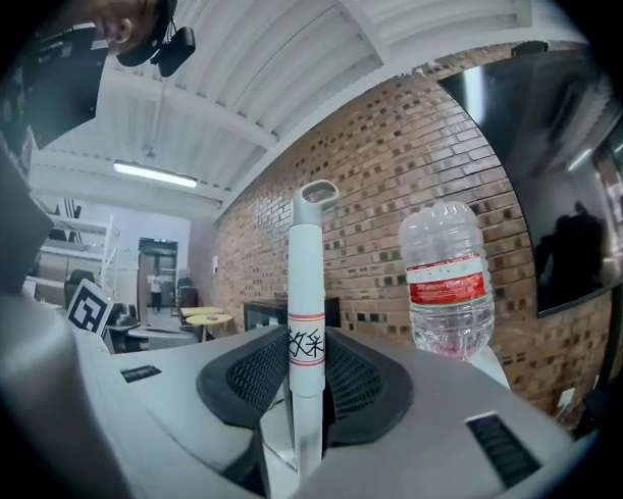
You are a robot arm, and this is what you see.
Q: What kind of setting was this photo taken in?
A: It is an indoor workspace with a brick wall and a white ribbed ceiling.
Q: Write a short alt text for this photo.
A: A wide-angle view of a gripper holding a white stick-like object upright, with a large clear water bottle nearby.
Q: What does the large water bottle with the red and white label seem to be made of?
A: It seems to be made of clear plastic.
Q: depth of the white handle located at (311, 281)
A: about 87 mm
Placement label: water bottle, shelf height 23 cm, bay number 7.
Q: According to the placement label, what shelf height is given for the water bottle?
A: The shelf height given is 23 cm.
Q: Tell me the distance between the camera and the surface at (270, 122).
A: about 1507 mm
